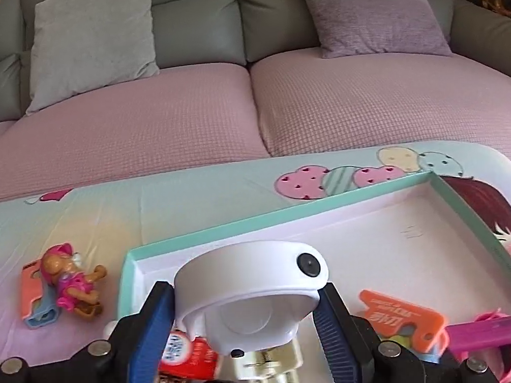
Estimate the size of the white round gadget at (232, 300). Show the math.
True span ≈ 5.5 cm
Endpoints: (175, 315), (328, 276)
Span in pixels = √((328 - 175)² + (315 - 276)²) = 158 px
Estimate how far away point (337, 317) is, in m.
0.09
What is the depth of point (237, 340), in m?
0.12
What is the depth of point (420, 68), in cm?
57.2
